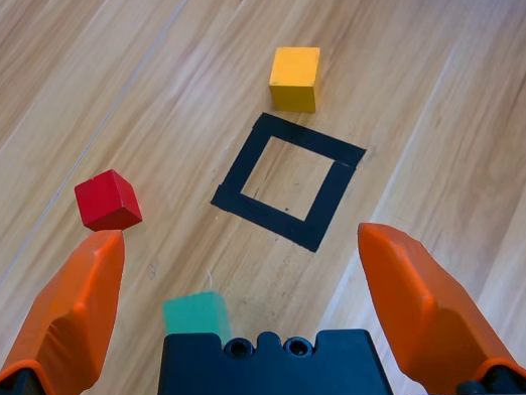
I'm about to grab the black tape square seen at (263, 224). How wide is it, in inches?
3.9

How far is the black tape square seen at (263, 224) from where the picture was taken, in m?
0.342

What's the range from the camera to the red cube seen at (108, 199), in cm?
34.0

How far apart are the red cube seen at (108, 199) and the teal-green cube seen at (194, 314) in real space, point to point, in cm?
12.7

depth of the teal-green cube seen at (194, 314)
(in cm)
29.0

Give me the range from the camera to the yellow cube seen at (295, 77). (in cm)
33.5

